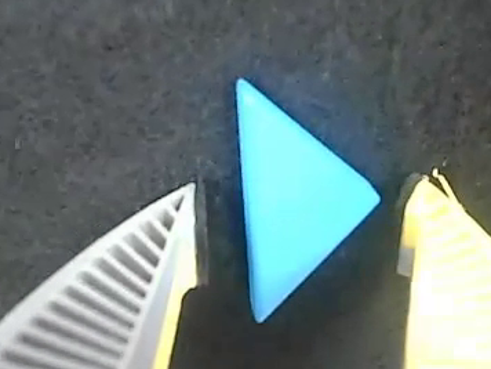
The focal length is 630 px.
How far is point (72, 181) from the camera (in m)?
0.11
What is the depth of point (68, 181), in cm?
11.0
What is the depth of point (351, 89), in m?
0.11
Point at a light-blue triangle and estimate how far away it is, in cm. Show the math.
Pixel: (305, 198)
Opposite edges: (244, 200), (375, 191)
Span in the image = √((375 − 244)² + (200 − 191)²) = 131 px
True span ≈ 2.4 cm
Depth = focal length × true span ÷ span in the image = 630 × 2.4 ÷ 131 = 11.5 cm
